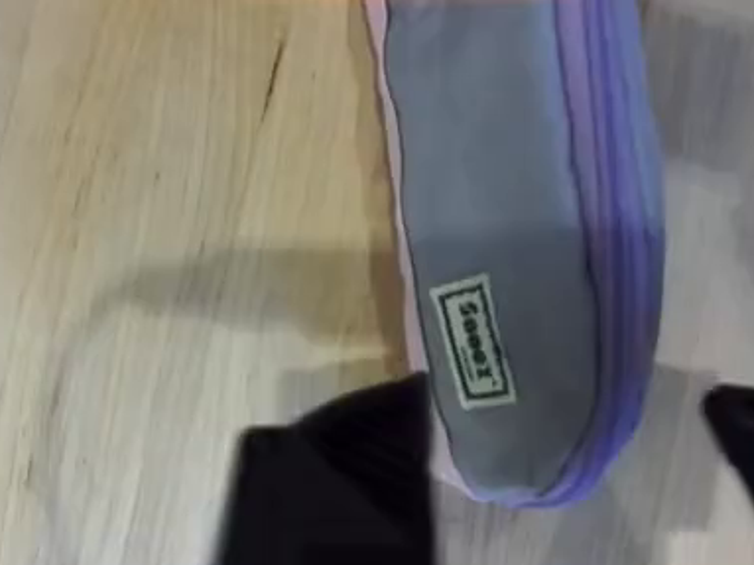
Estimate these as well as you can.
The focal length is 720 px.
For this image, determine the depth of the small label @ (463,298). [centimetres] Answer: 21.6 cm
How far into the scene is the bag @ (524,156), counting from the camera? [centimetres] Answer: 19.0 cm
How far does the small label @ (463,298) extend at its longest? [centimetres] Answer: 3.9 cm
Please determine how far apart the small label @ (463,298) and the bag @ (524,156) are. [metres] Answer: 0.046 m
